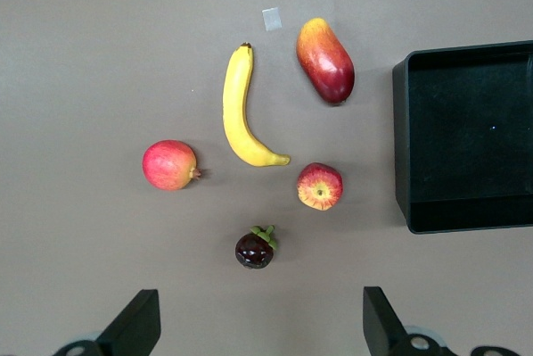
Could you estimate how far the banana at [248, 147] is from the fingertips of the gripper?
Answer: about 14.5 inches
Report the distance the apple at [319, 184] lies ahead of the fingertips along the gripper's heading.
Answer: about 13.3 inches
Are the gripper fingertips closer than 10 inches to the small dark fruit at [256, 248]?
Answer: no
Lateral offset direction of the apple at [319, 184] relative to the TCP: left or right?
Answer: right
